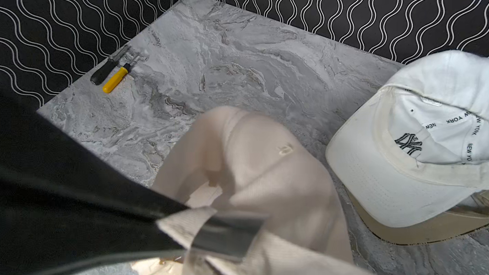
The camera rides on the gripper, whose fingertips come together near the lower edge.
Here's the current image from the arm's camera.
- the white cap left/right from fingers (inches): right: 10.5
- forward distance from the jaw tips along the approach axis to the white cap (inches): 9.2
